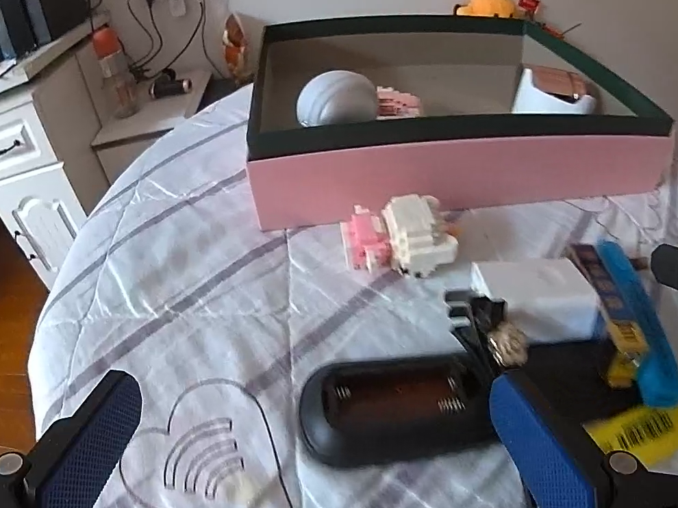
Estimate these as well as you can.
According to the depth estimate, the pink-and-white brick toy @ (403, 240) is 19 centimeters from the camera.
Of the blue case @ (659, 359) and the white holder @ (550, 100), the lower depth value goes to the blue case.
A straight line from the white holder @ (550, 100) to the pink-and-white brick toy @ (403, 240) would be 14 centimeters long.
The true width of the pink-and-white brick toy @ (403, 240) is 5 centimeters.
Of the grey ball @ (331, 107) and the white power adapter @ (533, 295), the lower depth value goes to the white power adapter.
